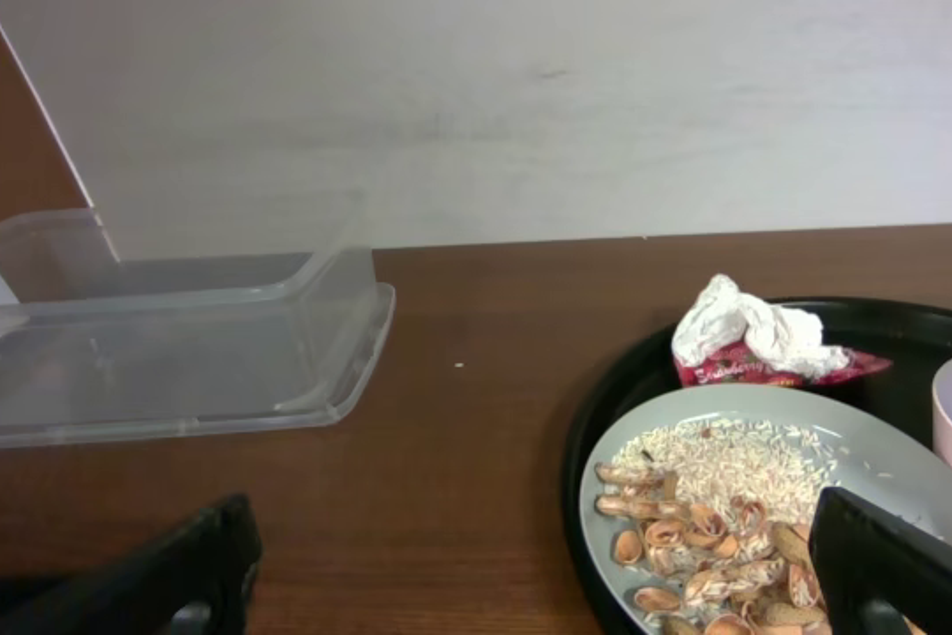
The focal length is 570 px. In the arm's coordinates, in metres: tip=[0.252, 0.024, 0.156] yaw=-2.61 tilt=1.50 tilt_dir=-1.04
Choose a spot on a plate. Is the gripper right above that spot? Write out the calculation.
Plate: at (922, 493)
Where the gripper would land: below the picture
Offset right in the picture ≈ 0.187 m
Offset up in the picture ≈ 0.142 m
Picture right, in the arm's axes = (cos(yaw), sin(yaw)) = (cos(-2.61), sin(-2.61)) = (-0.862, -0.507)
Picture up, in the arm's axes = (-sin(yaw), cos(yaw)) = (0.507, -0.862)
Move = offset right * picture right + offset up * picture up = 0.187 * (-0.862, -0.507) + 0.142 * (0.507, -0.862) = (-0.089, -0.217) m
Target = tip + move = (0.252, 0.024) + (-0.089, -0.217) = (0.163, -0.193) m
Distance to move = sqrt((-0.089)^2 + (-0.217)^2) = 0.235 m
Lined up (within 0.02 m)? 0.235 >= 0.02, so no
